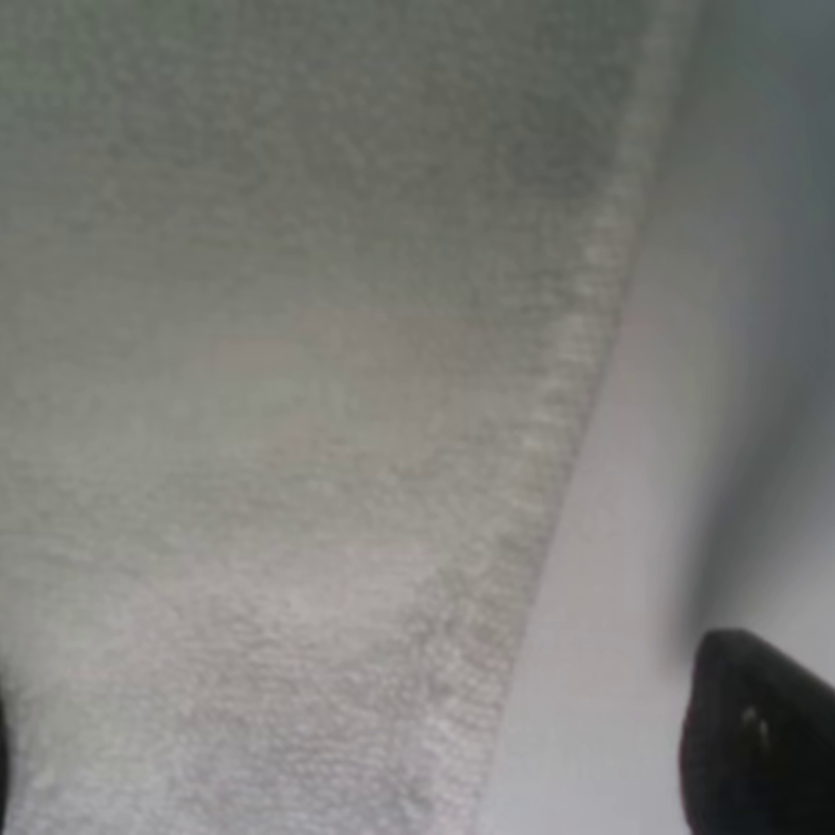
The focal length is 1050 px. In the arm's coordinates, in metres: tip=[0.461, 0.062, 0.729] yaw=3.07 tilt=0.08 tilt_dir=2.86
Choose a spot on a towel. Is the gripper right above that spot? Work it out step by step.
Towel: at (187, 402)
Going straight down, the gripper lands at: (329, 681)
Gap right in the picture ≈ -0.015 m
Gap up in the picture ≈ 0.038 m
Picture right, in the arm's axes = (cos(yaw), sin(yaw)) = (cos(3.07), sin(3.07)) = (-0.997, 0.072)
Picture up, in the arm's axes = (-sin(yaw), cos(yaw)) = (-0.072, -0.997)
Move = gap right × picture right + gap up × picture up = -0.015 × (-0.997, 0.072) + 0.038 × (-0.072, -0.997) = (0.012, -0.039) m
Goal = tip + move = (0.461, 0.062) + (0.012, -0.039) = (0.473, 0.023) m
Length of the move = √(0.012² + (-0.039)²) = 0.041 m
Lined up (within 0.02 m)? 0.041 ≥ 0.02, so no
